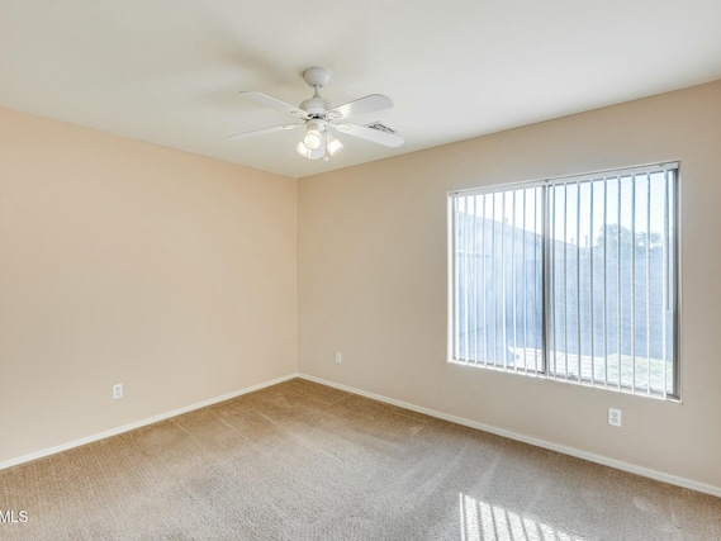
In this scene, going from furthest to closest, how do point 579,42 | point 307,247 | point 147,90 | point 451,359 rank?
point 307,247
point 451,359
point 147,90
point 579,42

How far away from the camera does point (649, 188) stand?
2.54 meters

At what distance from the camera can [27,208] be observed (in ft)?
8.31

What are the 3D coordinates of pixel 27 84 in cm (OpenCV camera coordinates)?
(-205, -115, 214)

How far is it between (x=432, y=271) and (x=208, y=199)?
2.37 m

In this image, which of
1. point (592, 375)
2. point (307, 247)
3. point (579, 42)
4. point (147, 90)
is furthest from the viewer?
point (307, 247)

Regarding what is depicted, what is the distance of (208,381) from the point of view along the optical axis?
12.0ft

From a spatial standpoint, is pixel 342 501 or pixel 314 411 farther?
pixel 314 411

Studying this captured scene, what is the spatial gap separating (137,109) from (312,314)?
2.79 meters

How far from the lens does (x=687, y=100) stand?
7.86 ft

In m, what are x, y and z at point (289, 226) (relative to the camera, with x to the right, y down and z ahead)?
(-0.91, -0.56, 4.56)

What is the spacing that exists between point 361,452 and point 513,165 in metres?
2.58

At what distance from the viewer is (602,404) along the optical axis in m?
2.67

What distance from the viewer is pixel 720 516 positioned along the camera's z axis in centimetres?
214

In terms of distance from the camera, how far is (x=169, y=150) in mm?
3337

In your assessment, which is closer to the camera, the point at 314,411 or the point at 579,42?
the point at 579,42

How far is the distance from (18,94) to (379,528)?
3465 mm

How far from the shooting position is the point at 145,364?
10.4 ft

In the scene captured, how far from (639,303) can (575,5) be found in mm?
1926

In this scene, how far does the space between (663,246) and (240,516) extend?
10.3 ft

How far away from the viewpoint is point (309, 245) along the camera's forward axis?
4513mm

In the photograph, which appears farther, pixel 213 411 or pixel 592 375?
pixel 213 411

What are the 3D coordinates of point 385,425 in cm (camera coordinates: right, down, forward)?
(22, 139, 328)
